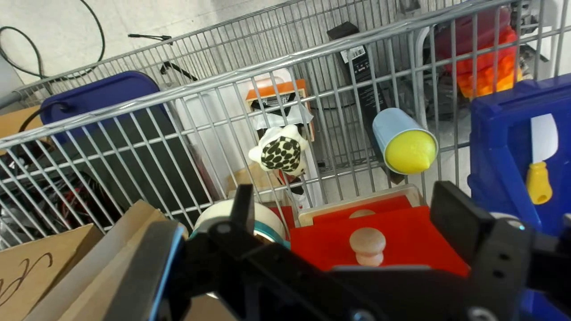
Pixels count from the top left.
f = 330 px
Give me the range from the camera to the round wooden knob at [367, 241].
Looks like 8.7 inches.
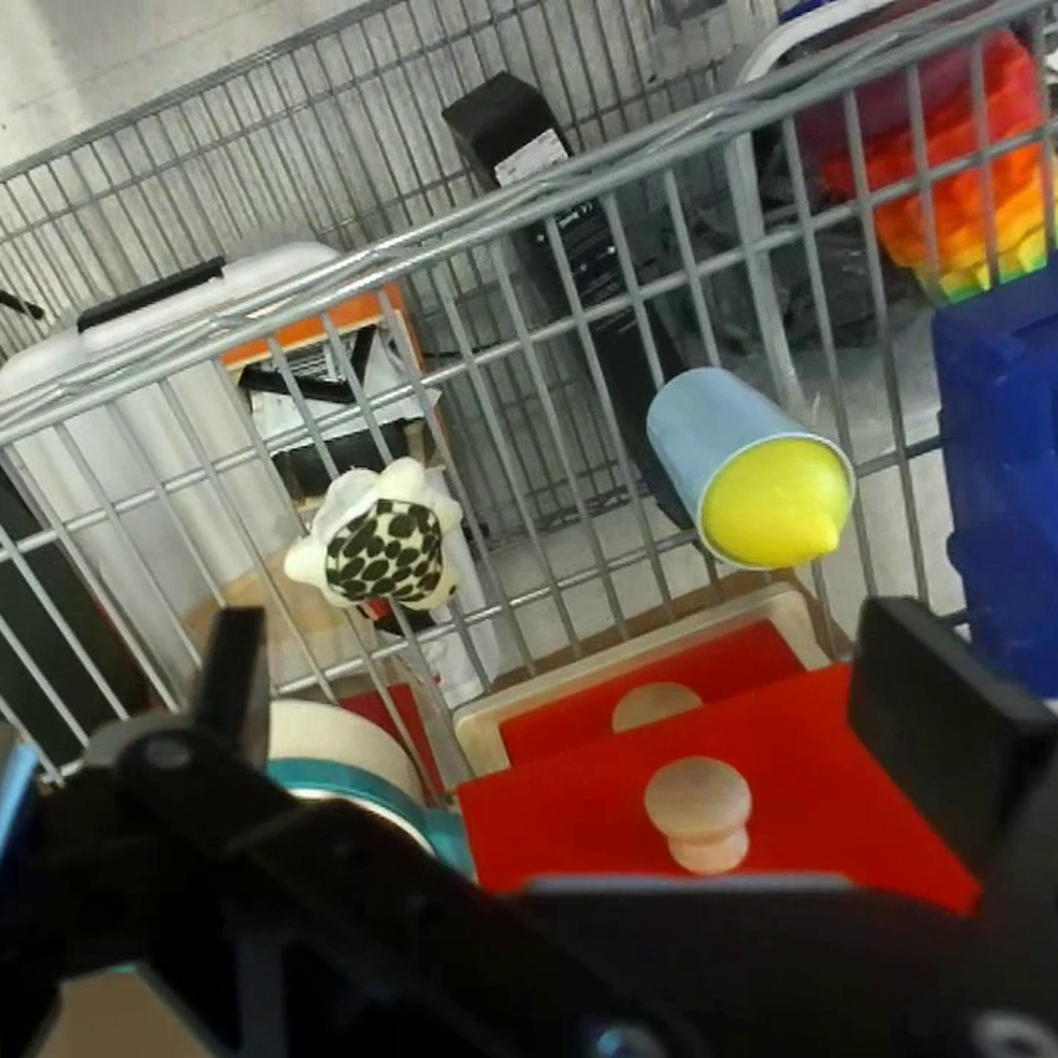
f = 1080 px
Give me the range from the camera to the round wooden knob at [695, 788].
Looks like 10.0 inches.
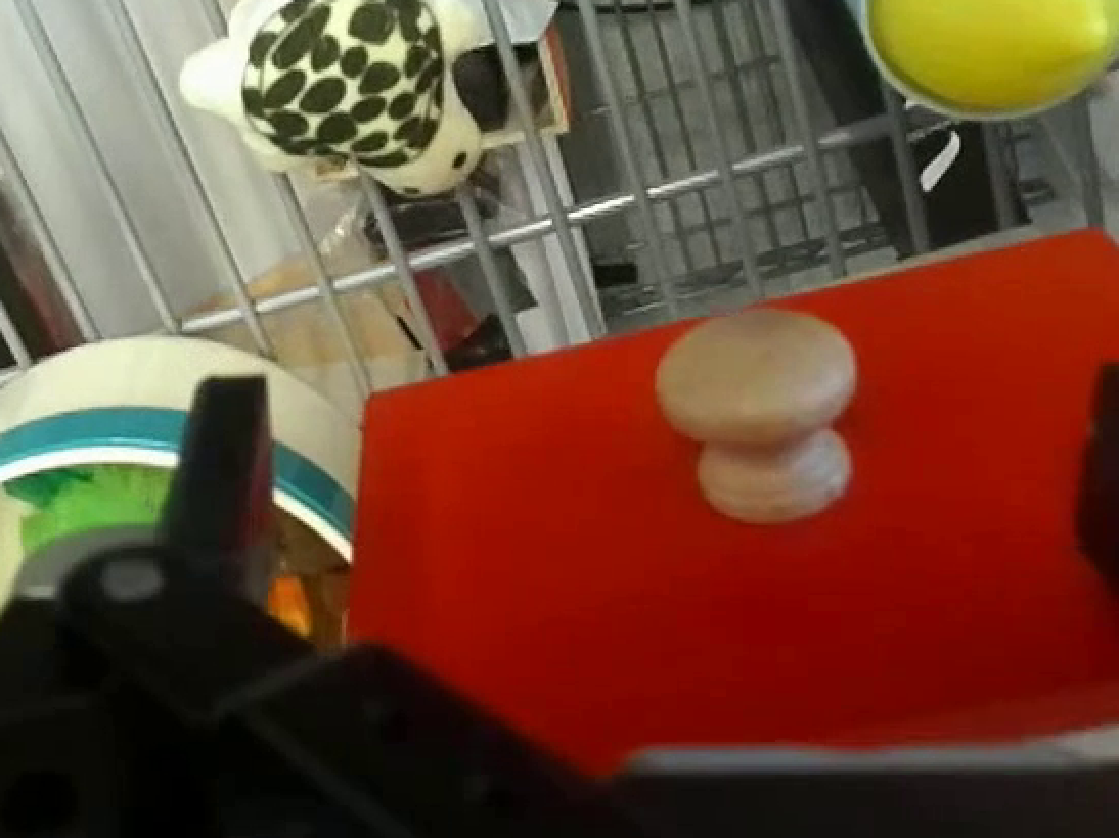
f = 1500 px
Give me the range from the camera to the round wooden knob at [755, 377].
Looks like 7.2 inches.
